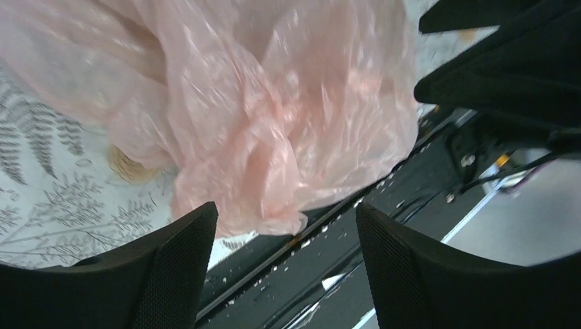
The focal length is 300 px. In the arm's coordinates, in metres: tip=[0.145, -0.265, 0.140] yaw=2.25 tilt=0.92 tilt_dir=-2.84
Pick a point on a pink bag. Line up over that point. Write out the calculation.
Pink bag: pixel (249, 90)
Going straight down, the gripper lands at: (262, 196)
Gap right in the image ≈ -0.007 m
Gap up in the image ≈ 0.065 m
Image right, in the arm's axes = (cos(yaw), sin(yaw)) = (cos(2.25), sin(2.25)) = (-0.628, 0.778)
Image up, in the arm's axes = (-sin(yaw), cos(yaw)) = (-0.778, -0.628)
Move = gap right × image right + gap up × image up = -0.007 × (-0.628, 0.778) + 0.065 × (-0.778, -0.628) = (-0.046, -0.046) m
New position = tip + move = (0.145, -0.265) + (-0.046, -0.046) = (0.099, -0.311) m
Distance to move = √((-0.046)² + (-0.046)²) = 0.065 m
Lined up already (within 0.02 m)? 0.065 ≥ 0.02, so no
